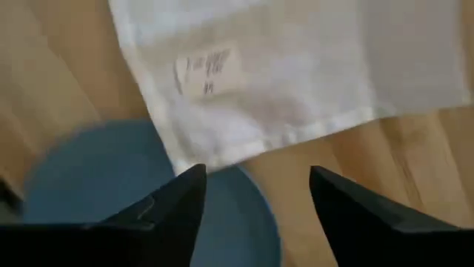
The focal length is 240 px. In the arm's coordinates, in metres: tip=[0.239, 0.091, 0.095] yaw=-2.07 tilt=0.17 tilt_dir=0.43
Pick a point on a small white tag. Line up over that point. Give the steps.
Small white tag: pixel (209, 74)
Where the gripper would land: (266, 123)
Offset right in the image: about -0.050 m
Offset up in the image: about 0.042 m
Image right, in the arm's axes = (cos(yaw), sin(yaw)) = (cos(-2.07), sin(-2.07)) = (-0.479, -0.878)
Image up, in the arm's axes = (-sin(yaw), cos(yaw)) = (0.878, -0.479)
Move = offset right * image right + offset up * image up = -0.050 * (-0.479, -0.878) + 0.042 * (0.878, -0.479) = (0.061, 0.024) m
New position = tip + move = (0.239, 0.091) + (0.061, 0.024) = (0.300, 0.115) m
Length of the move = sqrt(0.061^2 + 0.024^2) = 0.066 m
Lined up to begin with (within 0.02 m)? 0.066 >= 0.02, so no
